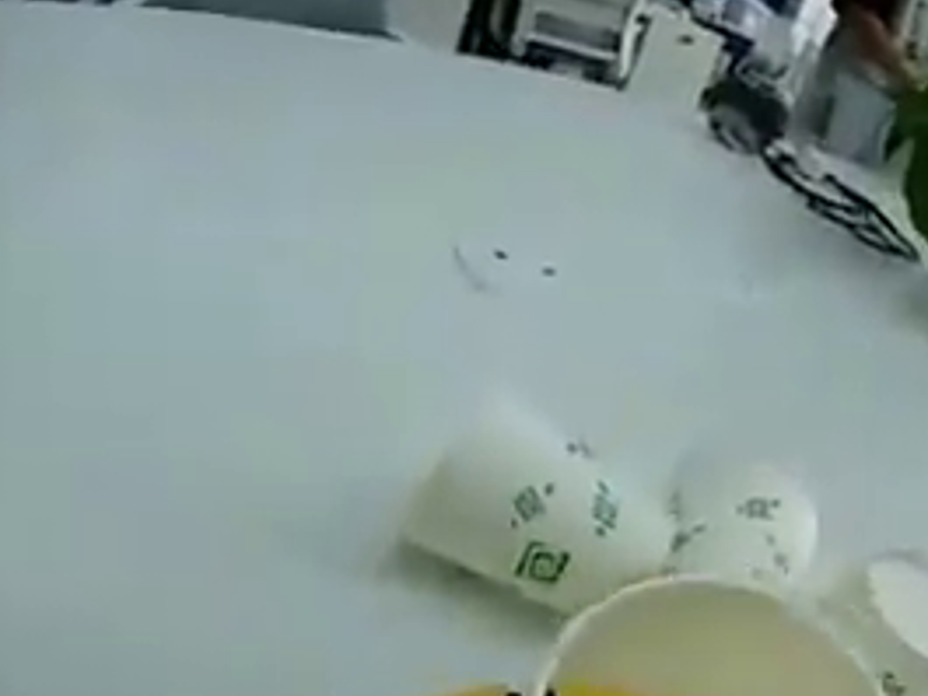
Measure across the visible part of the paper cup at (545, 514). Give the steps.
Real span ≈ 5.6 cm
Endpoints: (510, 585), (581, 444)
Span in pixels = √((581 − 510)² + (585 − 444)²) = 158 px
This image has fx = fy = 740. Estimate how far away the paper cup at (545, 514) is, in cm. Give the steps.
Depth = focal length × real span ÷ span in pixels = 740 × 5.6 ÷ 158 = 26.2 cm
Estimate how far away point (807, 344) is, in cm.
56.5
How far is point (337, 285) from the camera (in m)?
0.424
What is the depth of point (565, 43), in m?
2.841
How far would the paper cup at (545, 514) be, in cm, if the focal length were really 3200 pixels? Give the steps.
Depth = focal length × real span ÷ span in pixels = 3200 × 5.6 ÷ 158 = 113.4 cm
